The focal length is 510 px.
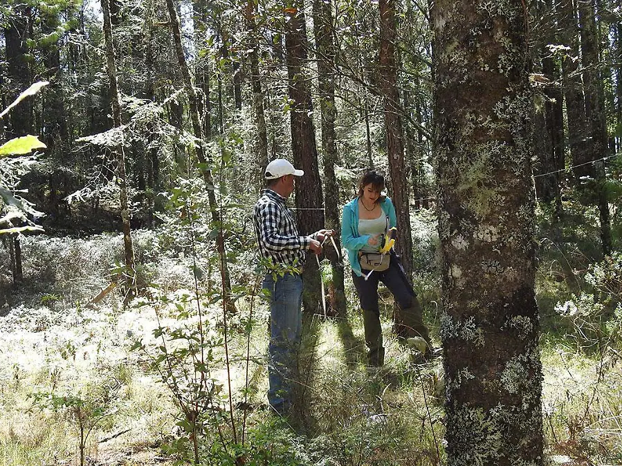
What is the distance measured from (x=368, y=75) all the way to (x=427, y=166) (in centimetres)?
1048

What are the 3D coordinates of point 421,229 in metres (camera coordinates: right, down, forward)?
(2.97, -0.10, 13.91)

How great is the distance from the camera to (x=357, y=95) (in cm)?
527

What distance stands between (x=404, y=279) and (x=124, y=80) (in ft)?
72.5

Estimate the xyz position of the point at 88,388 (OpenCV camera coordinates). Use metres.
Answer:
(-2.09, 1.47, 4.84)

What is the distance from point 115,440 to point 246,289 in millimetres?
1756

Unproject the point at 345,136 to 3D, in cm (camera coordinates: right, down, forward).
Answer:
(98, -272, 1451)

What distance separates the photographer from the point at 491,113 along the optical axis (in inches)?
76.1

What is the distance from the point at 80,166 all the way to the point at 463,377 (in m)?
24.0

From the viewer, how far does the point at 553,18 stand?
16.9ft

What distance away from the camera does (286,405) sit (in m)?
3.90

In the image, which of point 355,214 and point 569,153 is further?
point 569,153

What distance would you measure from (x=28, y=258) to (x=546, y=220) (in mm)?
19288

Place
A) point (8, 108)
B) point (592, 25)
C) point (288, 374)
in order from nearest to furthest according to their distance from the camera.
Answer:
point (8, 108)
point (288, 374)
point (592, 25)

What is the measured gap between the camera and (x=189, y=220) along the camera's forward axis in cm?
280

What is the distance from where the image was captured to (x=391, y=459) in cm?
298

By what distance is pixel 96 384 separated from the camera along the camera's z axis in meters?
4.85

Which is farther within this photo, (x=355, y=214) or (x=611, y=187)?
(x=611, y=187)

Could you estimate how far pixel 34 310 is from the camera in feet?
34.0

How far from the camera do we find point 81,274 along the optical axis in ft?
64.8

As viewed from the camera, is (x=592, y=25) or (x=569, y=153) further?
(x=569, y=153)

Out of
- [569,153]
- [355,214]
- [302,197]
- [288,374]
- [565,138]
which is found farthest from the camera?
[569,153]

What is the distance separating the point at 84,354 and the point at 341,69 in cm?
431
